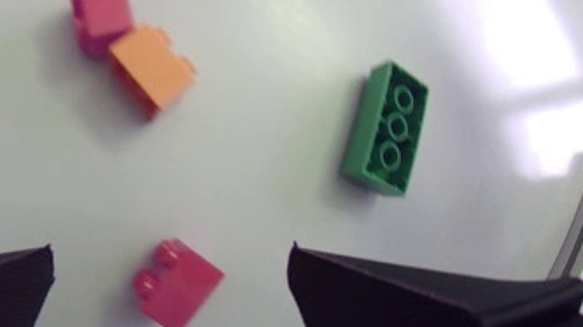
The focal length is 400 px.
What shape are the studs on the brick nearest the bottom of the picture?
They are round, like short cylinders.
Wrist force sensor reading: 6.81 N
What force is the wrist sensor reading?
6.81 N
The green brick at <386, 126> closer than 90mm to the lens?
Nope.
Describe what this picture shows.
A few toy building bricks in red, orange and green lie on a shiny white surface, with dark gripper fingers at the bottom edge.
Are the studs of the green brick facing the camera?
No, its hollow underside is.
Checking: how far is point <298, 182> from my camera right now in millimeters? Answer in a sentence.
The picture puts point <298, 182> at a depth of 201mm.
